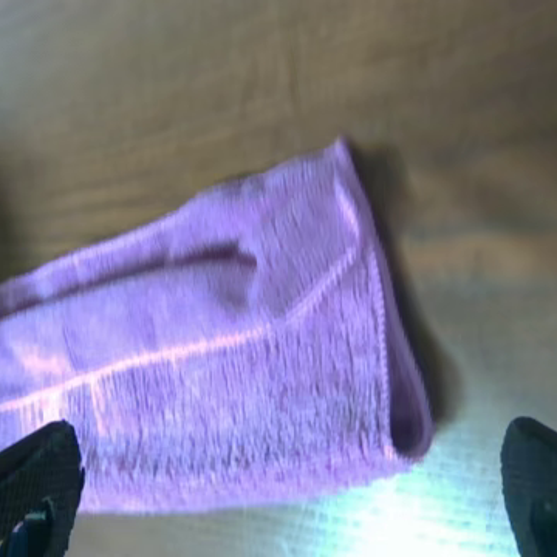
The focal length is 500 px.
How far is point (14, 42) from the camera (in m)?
0.32
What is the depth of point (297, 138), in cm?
20.1
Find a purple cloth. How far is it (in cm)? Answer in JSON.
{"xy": [203, 338], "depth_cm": 20.2}
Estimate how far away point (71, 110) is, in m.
0.28
